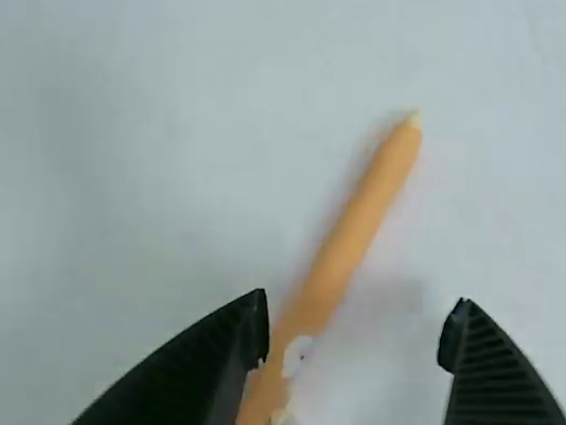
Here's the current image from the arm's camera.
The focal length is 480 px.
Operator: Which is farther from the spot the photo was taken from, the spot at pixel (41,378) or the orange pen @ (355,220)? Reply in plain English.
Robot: The farther one is the spot at pixel (41,378).
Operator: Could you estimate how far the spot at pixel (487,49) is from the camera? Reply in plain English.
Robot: Roughly 14.7 cm.
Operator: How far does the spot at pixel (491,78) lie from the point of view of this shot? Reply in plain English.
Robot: Somewhere near 14.6 cm.
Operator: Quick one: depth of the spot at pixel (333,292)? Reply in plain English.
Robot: Estimated at 15.2 cm.
